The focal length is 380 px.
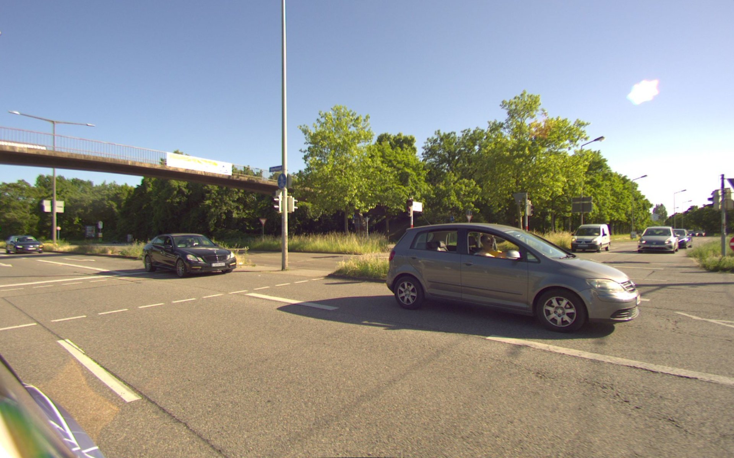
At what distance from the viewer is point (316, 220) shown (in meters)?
48.8

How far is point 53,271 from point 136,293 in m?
10.2

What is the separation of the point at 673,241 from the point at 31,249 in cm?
4651

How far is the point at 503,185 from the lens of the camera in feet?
95.7

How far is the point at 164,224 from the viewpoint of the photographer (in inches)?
2267

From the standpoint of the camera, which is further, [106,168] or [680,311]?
[106,168]

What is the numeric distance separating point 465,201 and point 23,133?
123ft

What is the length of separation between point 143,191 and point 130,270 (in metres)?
58.0

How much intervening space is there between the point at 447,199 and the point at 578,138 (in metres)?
16.9

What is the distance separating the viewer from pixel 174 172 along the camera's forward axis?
2661 cm

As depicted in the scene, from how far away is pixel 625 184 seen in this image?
75327 millimetres

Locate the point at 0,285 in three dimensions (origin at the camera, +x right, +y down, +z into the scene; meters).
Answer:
(-11.45, 1.79, 12.11)

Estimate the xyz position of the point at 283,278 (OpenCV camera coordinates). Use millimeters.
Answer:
(-2498, 1596, 12198)

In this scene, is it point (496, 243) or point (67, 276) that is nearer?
point (496, 243)

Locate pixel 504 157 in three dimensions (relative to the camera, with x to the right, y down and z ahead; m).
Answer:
(10.08, -4.80, 26.88)

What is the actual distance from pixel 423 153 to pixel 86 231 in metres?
70.1

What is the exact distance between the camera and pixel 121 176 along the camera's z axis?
2625cm

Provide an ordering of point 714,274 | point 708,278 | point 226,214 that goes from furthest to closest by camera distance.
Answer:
point 226,214 → point 714,274 → point 708,278

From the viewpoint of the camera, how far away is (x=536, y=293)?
5.63 m

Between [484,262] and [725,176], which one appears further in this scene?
[725,176]

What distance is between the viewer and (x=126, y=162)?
79.0 ft

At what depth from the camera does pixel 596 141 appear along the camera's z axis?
32.1 m

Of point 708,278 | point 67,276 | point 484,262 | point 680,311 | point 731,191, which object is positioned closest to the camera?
point 484,262
